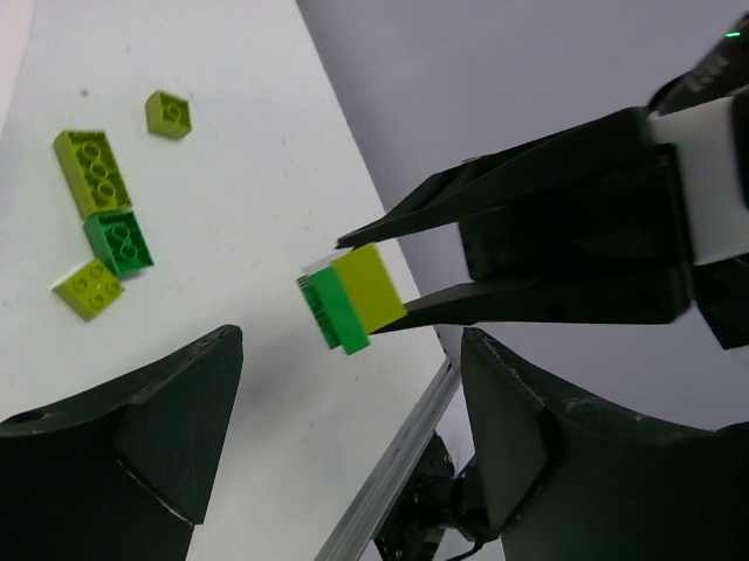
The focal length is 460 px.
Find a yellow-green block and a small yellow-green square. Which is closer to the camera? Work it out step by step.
Yellow-green block: pixel (89, 288), depth ≈ 32.9 cm
Small yellow-green square: pixel (170, 113), depth ≈ 41.7 cm
Depths: 32.9 < 41.7
Closer to the camera: yellow-green block
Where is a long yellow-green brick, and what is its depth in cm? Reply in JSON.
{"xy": [91, 172], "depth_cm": 34.6}
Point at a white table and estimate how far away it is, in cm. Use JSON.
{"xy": [258, 175], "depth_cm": 51.9}
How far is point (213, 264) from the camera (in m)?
0.442
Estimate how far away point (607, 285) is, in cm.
17.6
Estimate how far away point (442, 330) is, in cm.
82.1
